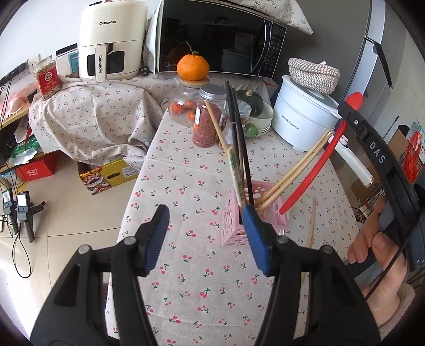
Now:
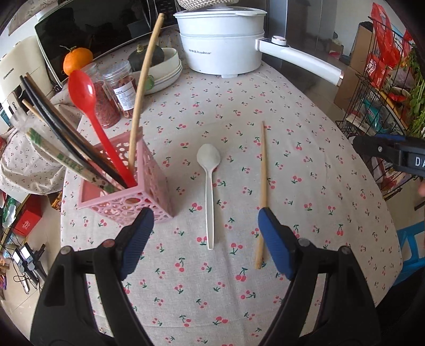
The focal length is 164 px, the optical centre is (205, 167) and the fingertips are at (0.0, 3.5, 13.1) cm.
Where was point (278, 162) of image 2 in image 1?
[318, 228]
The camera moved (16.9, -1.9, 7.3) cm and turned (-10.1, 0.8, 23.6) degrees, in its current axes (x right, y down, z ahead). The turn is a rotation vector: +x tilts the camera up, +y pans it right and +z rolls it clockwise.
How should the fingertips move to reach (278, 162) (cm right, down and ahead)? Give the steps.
Same point in image 1: (318, 228)
Lens distortion: too large to triangulate
Estimated depth ≈ 23.2 cm
Right of the camera ≈ 11.2 cm
Down from the camera ≈ -0.8 cm
Offset = (right, down, depth) - fingertips = (11.2, -0.8, 23.2) - (0.0, 3.5, 13.1) = (11.2, -4.3, 10.1) cm
Would the fingertips close on that exact spot? no
